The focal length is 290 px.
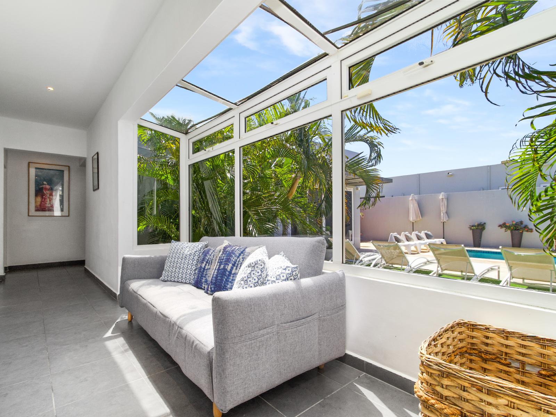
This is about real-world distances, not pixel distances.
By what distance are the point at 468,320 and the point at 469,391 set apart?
1.94 ft

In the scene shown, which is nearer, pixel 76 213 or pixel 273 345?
pixel 273 345

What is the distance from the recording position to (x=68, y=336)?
2.73 metres

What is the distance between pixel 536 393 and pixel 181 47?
2.74m

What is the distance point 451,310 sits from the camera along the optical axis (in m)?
1.65

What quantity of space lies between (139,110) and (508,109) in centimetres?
365

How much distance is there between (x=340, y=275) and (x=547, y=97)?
1.48 m

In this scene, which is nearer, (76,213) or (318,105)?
(318,105)

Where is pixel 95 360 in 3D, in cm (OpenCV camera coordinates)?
(-141, 117, 227)

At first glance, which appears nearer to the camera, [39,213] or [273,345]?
[273,345]

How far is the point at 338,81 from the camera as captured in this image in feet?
7.59

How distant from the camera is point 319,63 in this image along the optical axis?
247 centimetres

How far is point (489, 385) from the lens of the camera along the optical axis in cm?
102

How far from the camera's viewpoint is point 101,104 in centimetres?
481

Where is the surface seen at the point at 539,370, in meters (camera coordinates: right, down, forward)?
(1.16, 0.72, 1.30)

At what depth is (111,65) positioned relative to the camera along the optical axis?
3.64 m

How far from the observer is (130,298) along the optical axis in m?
2.84

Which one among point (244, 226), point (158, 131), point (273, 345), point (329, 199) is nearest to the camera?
point (273, 345)

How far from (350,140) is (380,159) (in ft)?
0.96

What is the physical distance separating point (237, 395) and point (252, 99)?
9.05 ft

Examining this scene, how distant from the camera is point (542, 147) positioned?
1421 mm

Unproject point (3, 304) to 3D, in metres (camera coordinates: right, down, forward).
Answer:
(-3.50, 1.22, 3.75)

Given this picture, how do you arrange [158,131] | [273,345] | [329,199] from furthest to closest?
1. [158,131]
2. [329,199]
3. [273,345]
